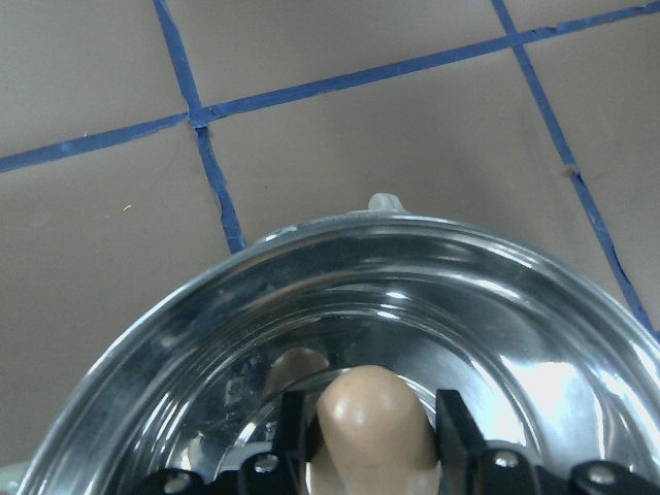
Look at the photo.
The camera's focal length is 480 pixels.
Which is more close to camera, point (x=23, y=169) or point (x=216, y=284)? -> point (x=216, y=284)
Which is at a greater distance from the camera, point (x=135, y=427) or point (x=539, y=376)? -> point (x=539, y=376)
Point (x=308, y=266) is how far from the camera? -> 17.5 cm
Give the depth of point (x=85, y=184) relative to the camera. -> 28.0 cm
